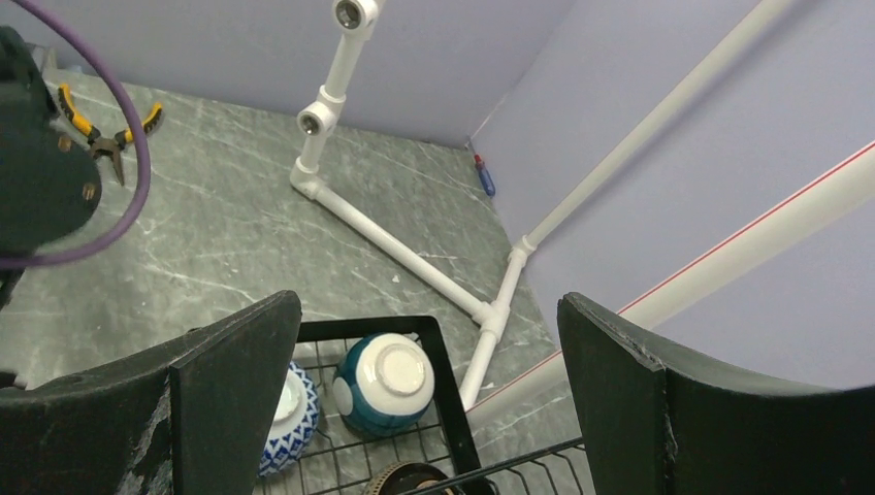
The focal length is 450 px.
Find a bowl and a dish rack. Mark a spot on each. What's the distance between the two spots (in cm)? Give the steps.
Bowl: pixel (384, 373), depth ~ 46.9 cm
Dish rack: pixel (345, 458), depth ~ 48.5 cm
Offset in the image plane ~ 10.7 cm
Depth offset = 48.5 - 46.9 = 1.6 cm
Total distance = sqrt(offset in the image plane**2 + depth offset**2) = sqrt(10.7**2 + 1.6**2) = 10.8 cm
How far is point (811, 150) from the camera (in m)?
0.503
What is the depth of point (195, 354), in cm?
9.0
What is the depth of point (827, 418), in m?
0.046
